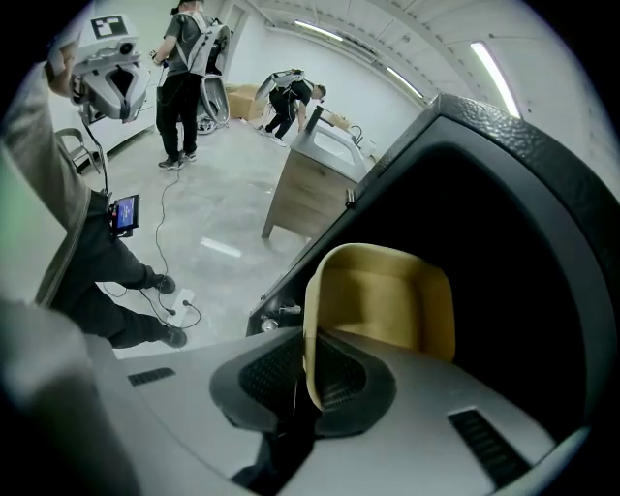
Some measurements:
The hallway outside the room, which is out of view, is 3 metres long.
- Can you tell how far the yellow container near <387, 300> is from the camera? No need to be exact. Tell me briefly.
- 13 centimetres.
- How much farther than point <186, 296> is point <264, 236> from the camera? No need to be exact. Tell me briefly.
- Looks like 44 centimetres.
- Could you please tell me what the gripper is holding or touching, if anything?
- The gripper is holding the edge of a yellow container.
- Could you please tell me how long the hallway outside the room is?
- The hallway outside the room is 3 metres long.
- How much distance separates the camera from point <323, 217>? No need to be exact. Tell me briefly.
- Roughly 96 centimetres from the viewpoint.
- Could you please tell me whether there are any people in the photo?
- Yes, there are people in the photo.
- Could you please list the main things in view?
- Gripper, yellow container, people, cables, power strip, lit screen, ceiling lights
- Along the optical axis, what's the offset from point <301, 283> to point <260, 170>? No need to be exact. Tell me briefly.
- About 135 centimetres further away.
